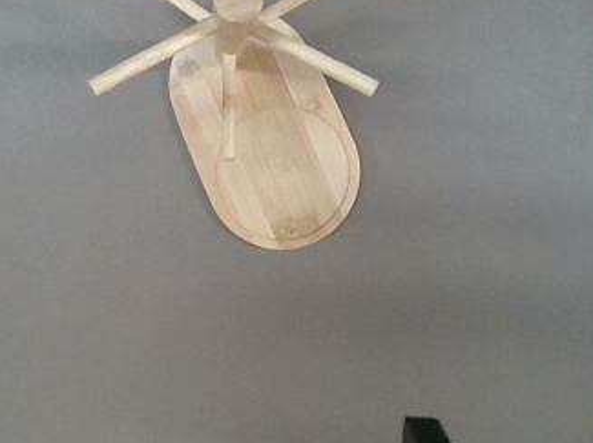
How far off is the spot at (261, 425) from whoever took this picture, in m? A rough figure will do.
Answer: 0.67 meters
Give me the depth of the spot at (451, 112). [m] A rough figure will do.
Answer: 0.65 meters
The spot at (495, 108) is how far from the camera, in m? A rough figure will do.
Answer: 0.65 meters
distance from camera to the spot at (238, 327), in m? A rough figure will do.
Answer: 0.65 meters
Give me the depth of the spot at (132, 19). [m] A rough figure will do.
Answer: 0.60 meters
